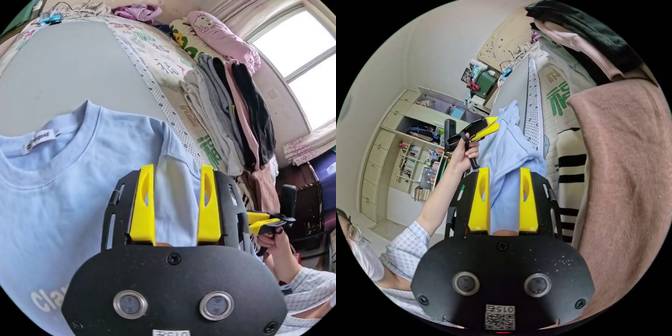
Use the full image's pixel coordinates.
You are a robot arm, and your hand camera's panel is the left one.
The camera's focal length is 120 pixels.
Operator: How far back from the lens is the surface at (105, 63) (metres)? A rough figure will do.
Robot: It's about 0.23m away.
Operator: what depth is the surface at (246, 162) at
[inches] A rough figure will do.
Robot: Estimated at 12in.
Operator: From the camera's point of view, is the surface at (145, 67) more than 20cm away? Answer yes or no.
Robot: yes
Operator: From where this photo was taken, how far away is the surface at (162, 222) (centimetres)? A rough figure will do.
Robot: Around 17cm.
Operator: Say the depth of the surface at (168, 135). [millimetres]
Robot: Roughly 215mm from the viewpoint.
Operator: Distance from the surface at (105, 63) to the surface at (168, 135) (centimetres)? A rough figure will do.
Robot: Roughly 28cm.
